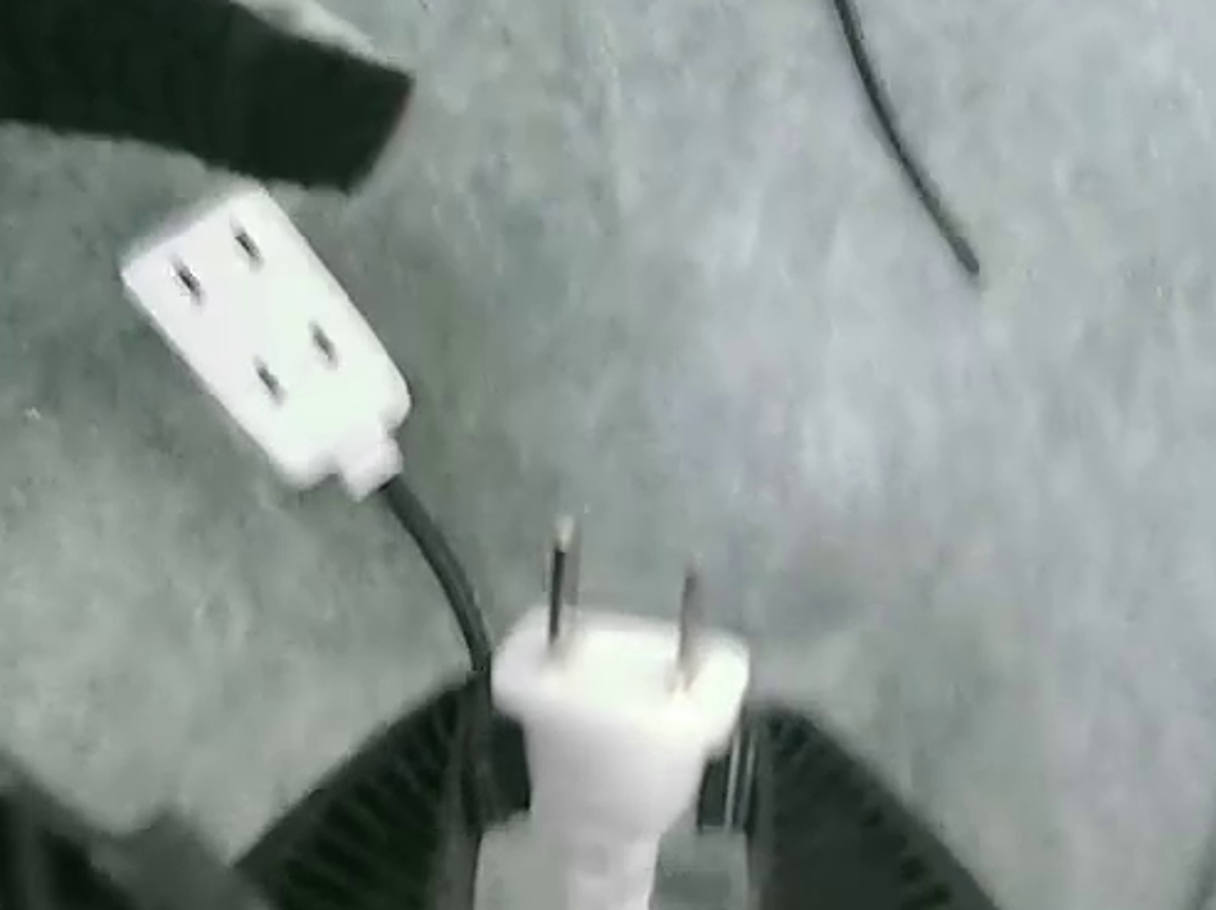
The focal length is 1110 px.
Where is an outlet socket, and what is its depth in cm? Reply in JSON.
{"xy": [265, 336], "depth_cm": 20.3}
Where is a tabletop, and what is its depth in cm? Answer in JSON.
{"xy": [1158, 467], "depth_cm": 29.2}
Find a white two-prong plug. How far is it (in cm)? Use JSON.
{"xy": [617, 689], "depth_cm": 11.0}
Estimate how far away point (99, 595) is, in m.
0.21
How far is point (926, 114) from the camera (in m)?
0.27
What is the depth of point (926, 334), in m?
0.27
